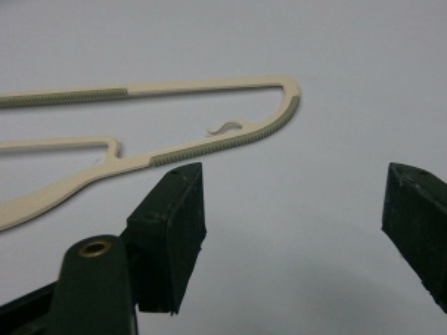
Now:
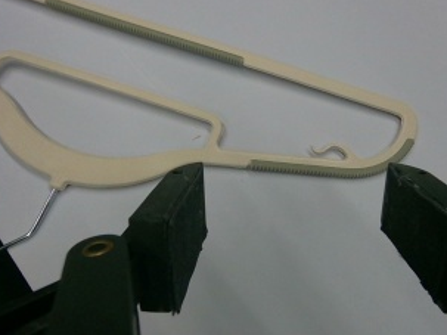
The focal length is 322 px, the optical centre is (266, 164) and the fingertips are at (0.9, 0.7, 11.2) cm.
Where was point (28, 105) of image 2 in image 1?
out of view
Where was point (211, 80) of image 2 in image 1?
[101, 114]
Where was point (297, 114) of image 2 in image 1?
[188, 113]
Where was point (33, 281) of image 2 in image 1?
out of view
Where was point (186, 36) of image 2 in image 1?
[70, 91]
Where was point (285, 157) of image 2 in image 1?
[185, 144]
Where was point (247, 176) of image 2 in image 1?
[152, 173]
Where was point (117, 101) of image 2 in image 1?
[8, 158]
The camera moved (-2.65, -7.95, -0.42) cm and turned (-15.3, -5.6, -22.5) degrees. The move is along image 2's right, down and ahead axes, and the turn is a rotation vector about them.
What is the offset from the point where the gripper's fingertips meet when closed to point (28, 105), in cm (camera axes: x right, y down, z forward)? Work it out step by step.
Match in image 1: out of view, so can't triangulate
Depth ≈ 20.3 cm
Right of the camera ≈ -15.2 cm
Down from the camera ≈ -3.8 cm
Offset = (right, down, depth) - fingertips = (-15.2, -3.8, 20.3) - (0.9, 0.7, 11.2) = (-16.1, -4.5, 9.1) cm
Between the fingers? no
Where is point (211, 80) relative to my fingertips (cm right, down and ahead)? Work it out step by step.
Match in image 1: (101, 114)
Lens distortion: small
Corrected for the turn = (101, 114) rotated by (15.3, 5.6, 22.5) degrees = (174, -33)
Disparity in y = -33 - 80 = -113 px
Pixels from centre = -33 - 164 = -197 px
Depth = (focal length · move down - pixels from centre · move ahead) / disparity = (322 · (-7.95) - (-197) · (-0.42)) / (-113) = (-2559.9 - 82.74) / (-113) = -2642.64 / (-113) = 23.4 cm
Right of the camera = (x - centre x) · depth / focal length = (211 - 266) · 23.4 / 322 = -4.0 cm
Down from the camera = (y - centre y) · depth / focal length = (80 - 164) · 23.4 / 322 = -6.1 cm
Offset = (right, down, depth) - fingertips = (-4.0, -6.1, 23.4) - (0.9, 0.7, 11.2) = (-4.9, -6.8, 12.2) cm
Between the fingers? no
